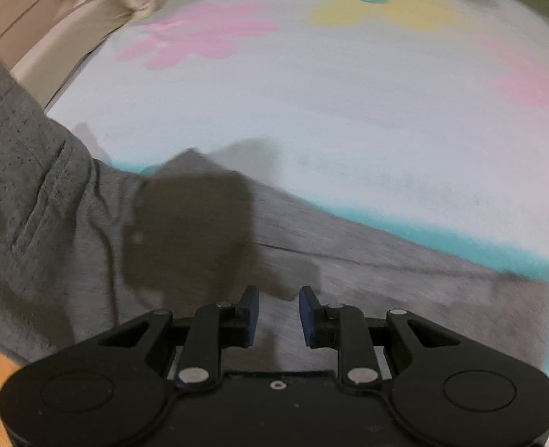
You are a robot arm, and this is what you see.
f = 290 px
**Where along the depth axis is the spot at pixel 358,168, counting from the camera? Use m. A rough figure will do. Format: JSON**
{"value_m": 0.24}

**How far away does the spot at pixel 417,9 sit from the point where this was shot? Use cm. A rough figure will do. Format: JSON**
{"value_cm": 34}

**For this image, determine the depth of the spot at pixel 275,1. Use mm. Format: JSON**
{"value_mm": 389}

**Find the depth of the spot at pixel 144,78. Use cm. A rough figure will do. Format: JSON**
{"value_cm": 35}

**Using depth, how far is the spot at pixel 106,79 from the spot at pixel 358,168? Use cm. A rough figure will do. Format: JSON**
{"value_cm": 44}

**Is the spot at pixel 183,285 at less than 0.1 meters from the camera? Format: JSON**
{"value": false}

